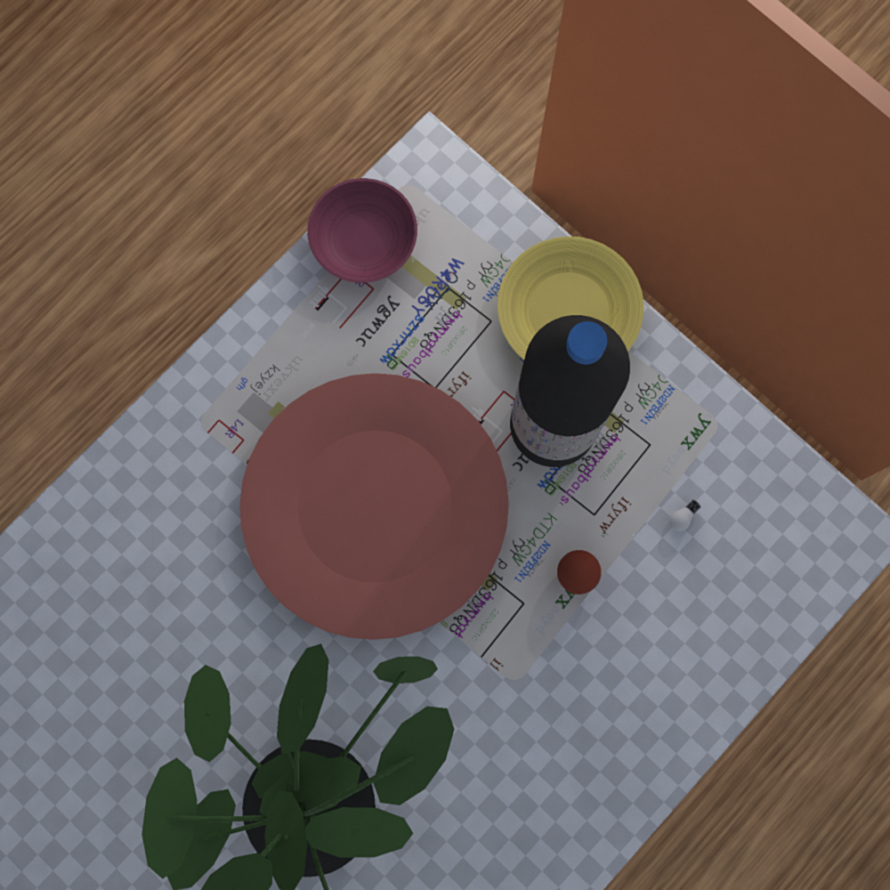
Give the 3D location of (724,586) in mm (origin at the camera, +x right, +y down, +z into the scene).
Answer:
(274, 138, 1265)

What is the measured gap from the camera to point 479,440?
4.188 feet

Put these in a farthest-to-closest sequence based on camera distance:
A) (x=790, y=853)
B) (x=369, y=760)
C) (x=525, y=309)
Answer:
(x=790, y=853) → (x=525, y=309) → (x=369, y=760)

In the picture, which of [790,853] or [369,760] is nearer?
[369,760]

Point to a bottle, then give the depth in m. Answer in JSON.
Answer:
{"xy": [568, 389], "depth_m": 1.034}

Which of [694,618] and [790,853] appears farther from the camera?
[790,853]

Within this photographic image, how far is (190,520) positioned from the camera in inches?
50.27

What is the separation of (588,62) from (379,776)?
39.26 inches

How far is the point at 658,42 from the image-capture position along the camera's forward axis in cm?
140.1

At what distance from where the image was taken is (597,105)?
1631 mm

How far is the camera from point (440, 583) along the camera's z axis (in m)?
1.254

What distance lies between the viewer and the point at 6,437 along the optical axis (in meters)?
1.965

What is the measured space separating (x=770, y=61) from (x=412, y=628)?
65.8cm

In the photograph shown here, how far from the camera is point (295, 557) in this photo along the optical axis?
1.260 meters

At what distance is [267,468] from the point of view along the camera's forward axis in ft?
4.176

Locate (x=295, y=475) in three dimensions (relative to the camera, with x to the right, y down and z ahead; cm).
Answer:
(-14.8, 3.0, 127.9)

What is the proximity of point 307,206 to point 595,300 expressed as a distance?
0.842 meters

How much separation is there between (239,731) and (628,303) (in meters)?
0.571

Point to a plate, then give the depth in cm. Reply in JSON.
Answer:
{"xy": [374, 506], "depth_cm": 127.5}
